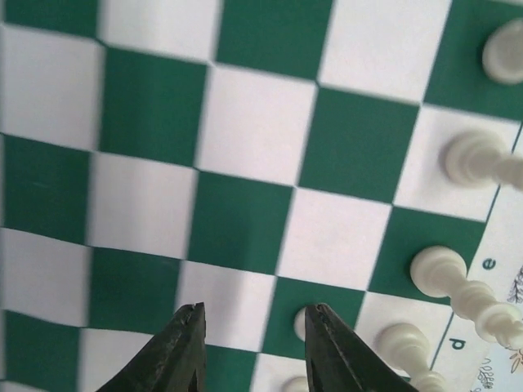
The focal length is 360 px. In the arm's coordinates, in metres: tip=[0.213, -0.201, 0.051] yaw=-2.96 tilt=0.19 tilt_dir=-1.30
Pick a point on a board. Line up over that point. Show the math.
Board: at (172, 154)
Going straight down, the gripper lands at: (256, 254)
Offset right in the image ≈ -0.029 m
Offset up in the image ≈ 0.040 m
Image right, in the arm's axes = (cos(yaw), sin(yaw)) = (cos(-2.96), sin(-2.96)) = (-0.984, -0.181)
Image up, in the arm's axes = (-sin(yaw), cos(yaw)) = (0.181, -0.984)
Move = offset right * image right + offset up * image up = -0.029 * (-0.984, -0.181) + 0.040 * (0.181, -0.984) = (0.036, -0.034) m
Target = tip + move = (0.213, -0.201) + (0.036, -0.034) = (0.249, -0.235) m
Length of the move = sqrt(0.036^2 + (-0.034)^2) = 0.050 m
Lined up already (within 0.02 m)? 0.050 >= 0.02, so no
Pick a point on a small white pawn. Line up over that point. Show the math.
Small white pawn: at (480, 163)
Going straight down, the gripper lands at: (256, 254)
Offset right in the image ≈ 0.075 m
Offset up in the image ≈ 0.036 m
Image right, in the arm's axes = (cos(yaw), sin(yaw)) = (cos(-2.96), sin(-2.96)) = (-0.984, -0.181)
Image up, in the arm's axes = (-sin(yaw), cos(yaw)) = (0.181, -0.984)
Move = offset right * image right + offset up * image up = 0.075 * (-0.984, -0.181) + 0.036 * (0.181, -0.984) = (-0.067, -0.049) m
Target = tip + move = (0.213, -0.201) + (-0.067, -0.049) = (0.146, -0.250) m
Length of the move = sqrt((-0.067)^2 + (-0.049)^2) = 0.083 m
Lined up already (within 0.02 m)? 0.083 >= 0.02, so no
